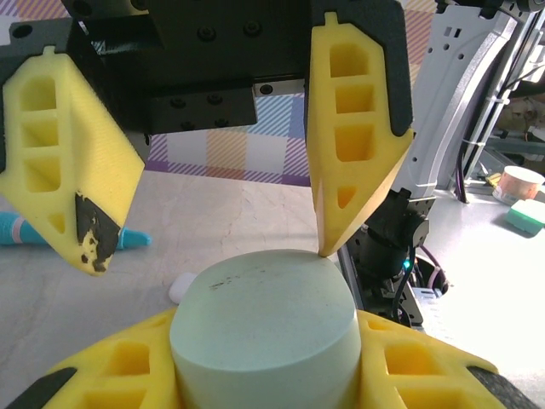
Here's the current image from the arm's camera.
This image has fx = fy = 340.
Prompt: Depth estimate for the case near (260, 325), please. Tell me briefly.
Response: Roughly 0.062 meters.

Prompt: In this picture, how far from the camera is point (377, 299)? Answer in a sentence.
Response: I'd say 0.434 meters.

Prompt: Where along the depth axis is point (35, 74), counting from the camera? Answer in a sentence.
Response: It's roughly 0.094 meters from the lens.

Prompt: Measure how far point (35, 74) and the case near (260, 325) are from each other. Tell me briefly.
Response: About 0.094 meters, straight-line.

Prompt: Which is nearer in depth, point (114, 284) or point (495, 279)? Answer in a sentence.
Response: Point (114, 284) is nearer.

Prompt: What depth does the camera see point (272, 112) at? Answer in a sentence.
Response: It's roughly 0.698 meters from the lens.

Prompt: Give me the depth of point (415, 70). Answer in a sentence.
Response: The camera is 0.650 meters from point (415, 70).

